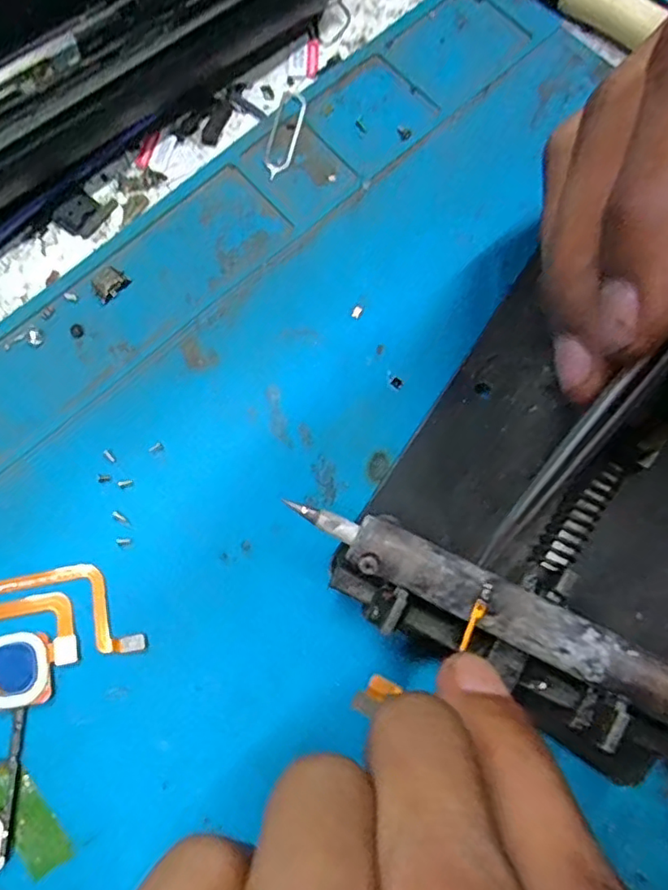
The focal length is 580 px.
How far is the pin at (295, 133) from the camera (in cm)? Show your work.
Edges: (296, 92), (271, 180)
True size ≈ 2.6 cm
Size in the image = √((296 - 271)² + (180 - 92)²) = 91 px
Depth = focal length × true size / size in the image = 580 × 2.6 / 91 = 16.6 cm
